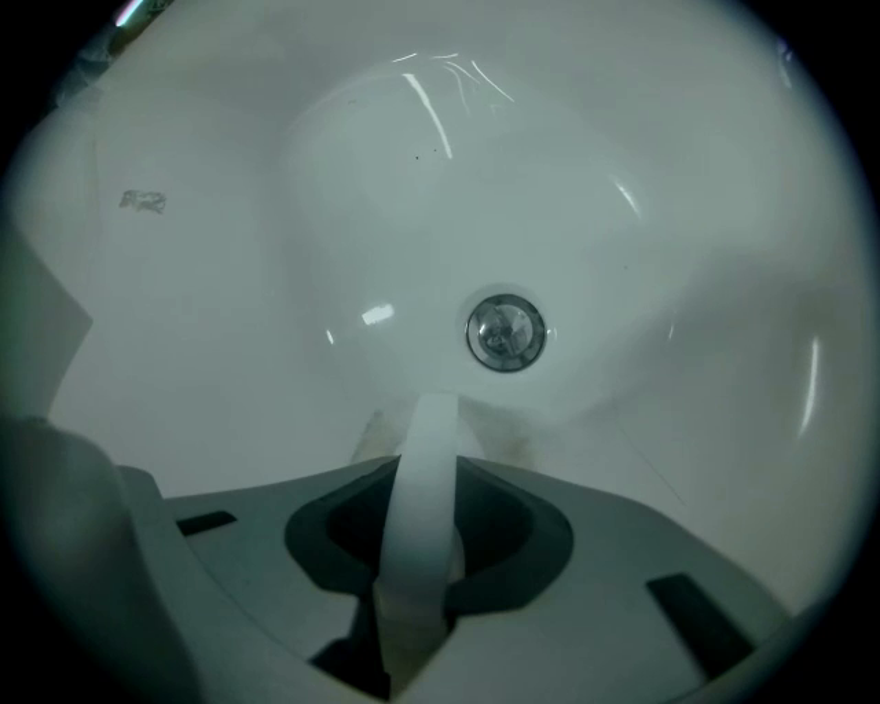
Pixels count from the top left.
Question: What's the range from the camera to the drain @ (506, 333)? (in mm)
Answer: 174

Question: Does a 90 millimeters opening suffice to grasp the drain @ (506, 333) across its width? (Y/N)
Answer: Y.

